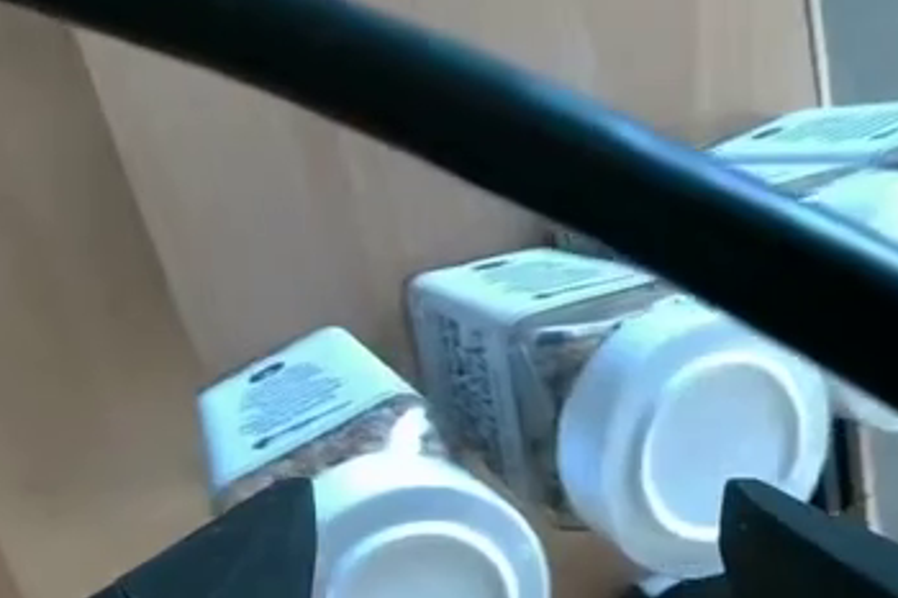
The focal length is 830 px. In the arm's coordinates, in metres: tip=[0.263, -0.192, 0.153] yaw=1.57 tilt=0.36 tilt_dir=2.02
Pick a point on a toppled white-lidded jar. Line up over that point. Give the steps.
Toppled white-lidded jar: at (432, 568)
Where the gripper would land: (439, 445)
Error right in the picture ≈ -0.005 m
Error up in the picture ≈ -0.017 m
Picture right, in the arm's axes = (cos(yaw), sin(yaw)) = (cos(1.57), sin(1.57)) = (0.001, 1.000)
Picture up, in the arm's axes = (-sin(yaw), cos(yaw)) = (-1.000, 0.001)
Move = error right × picture right + error up × picture up = -0.005 × (0.001, 1.000) + (-0.017) × (-1.000, 0.001) = (0.017, -0.005) m
Target = tip + move = (0.263, -0.192) + (0.017, -0.005) = (0.280, -0.197) m
Distance to move = √(0.017² + (-0.005)²) = 0.018 m
Lined up already (within 0.02 m)? 0.018 < 0.02, so yes
